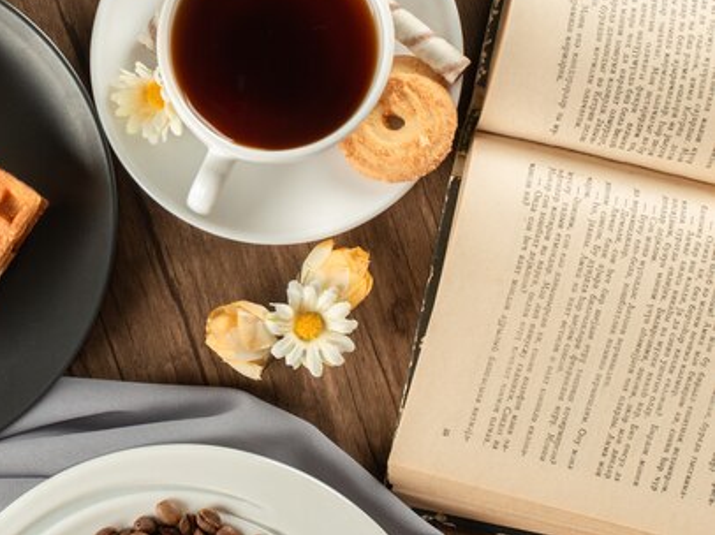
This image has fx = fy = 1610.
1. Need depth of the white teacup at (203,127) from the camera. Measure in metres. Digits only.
0.631
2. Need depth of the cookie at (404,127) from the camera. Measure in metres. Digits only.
0.653
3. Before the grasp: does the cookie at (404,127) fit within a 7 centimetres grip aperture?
Yes.
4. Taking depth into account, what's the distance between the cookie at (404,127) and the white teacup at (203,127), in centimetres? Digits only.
8.5
